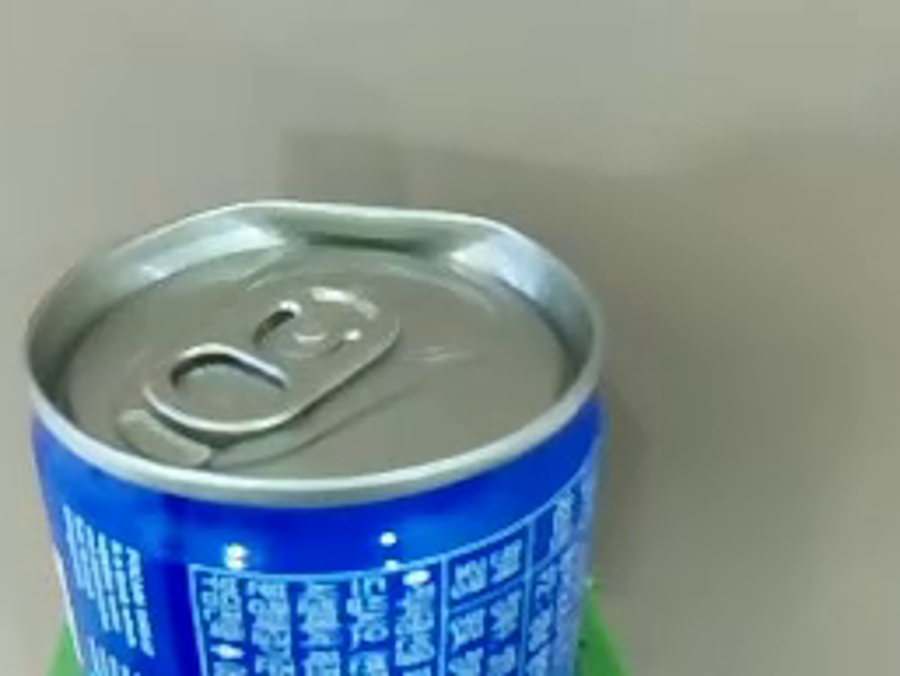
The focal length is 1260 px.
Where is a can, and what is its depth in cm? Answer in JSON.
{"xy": [323, 607], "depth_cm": 9.8}
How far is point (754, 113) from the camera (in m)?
0.13
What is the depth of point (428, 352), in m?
0.11
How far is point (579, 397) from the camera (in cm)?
10.1
